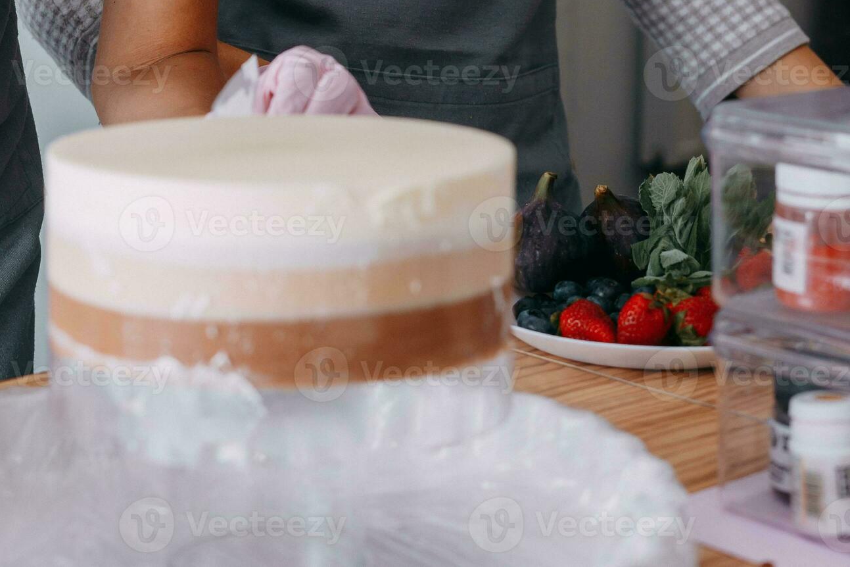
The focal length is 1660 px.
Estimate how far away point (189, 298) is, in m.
0.566
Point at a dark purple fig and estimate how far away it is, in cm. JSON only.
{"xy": [547, 243], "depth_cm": 99.3}
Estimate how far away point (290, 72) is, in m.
0.716
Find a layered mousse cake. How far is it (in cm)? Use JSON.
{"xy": [279, 245], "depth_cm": 55.7}
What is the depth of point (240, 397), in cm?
56.7
